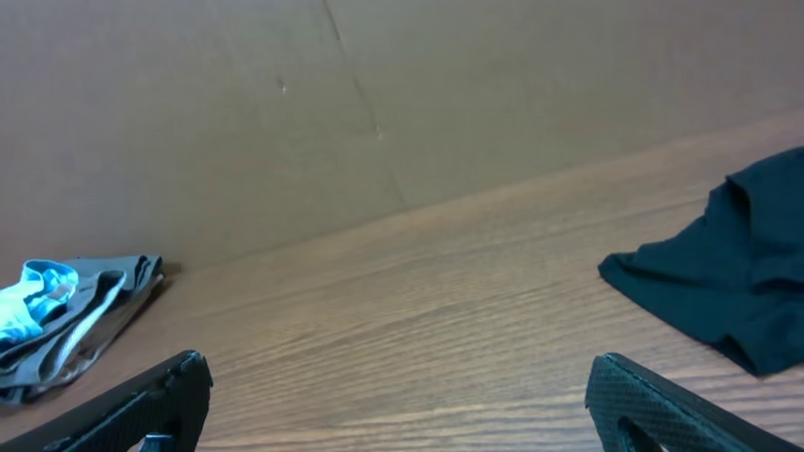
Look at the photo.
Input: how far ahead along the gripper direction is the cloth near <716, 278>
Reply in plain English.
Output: For the fingertips to be even with the cloth near <716, 278>, the arm must advance 19.7cm.
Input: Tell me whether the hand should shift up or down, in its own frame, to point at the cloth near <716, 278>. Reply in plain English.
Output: In gripper coordinates, pointing straight at the cloth near <716, 278> requires the gripper to move down.
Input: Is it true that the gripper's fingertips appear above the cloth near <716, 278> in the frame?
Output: No.
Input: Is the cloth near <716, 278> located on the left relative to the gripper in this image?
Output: no
